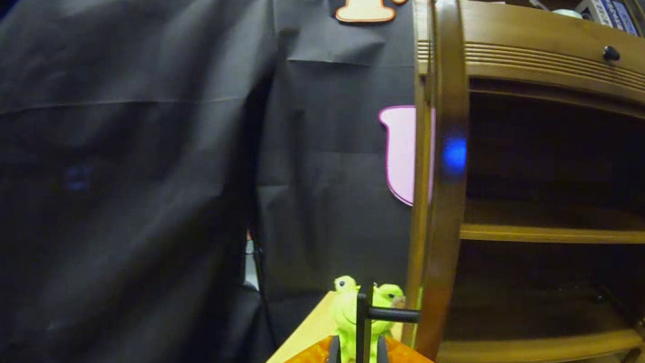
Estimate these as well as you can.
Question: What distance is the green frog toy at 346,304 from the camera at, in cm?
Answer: Approximately 52.1 centimetres.

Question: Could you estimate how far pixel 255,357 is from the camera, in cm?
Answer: Somewhere near 73.9 centimetres.

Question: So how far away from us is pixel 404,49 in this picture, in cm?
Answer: It's roughly 69.6 centimetres from the lens.

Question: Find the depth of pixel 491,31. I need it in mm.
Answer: Its depth is about 286 millimetres.

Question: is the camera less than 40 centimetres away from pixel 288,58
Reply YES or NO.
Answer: NO.

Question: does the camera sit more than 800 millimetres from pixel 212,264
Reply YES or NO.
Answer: NO.

